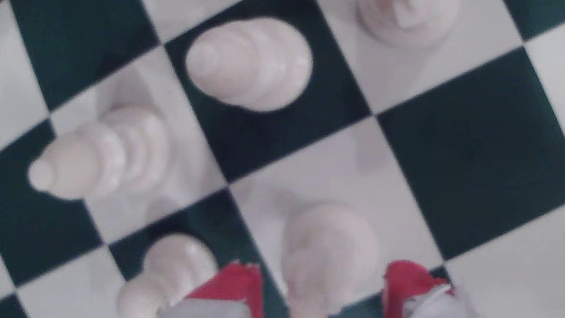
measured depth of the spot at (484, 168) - 137 mm.
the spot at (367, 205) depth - 144 mm.
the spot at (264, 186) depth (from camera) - 148 mm.
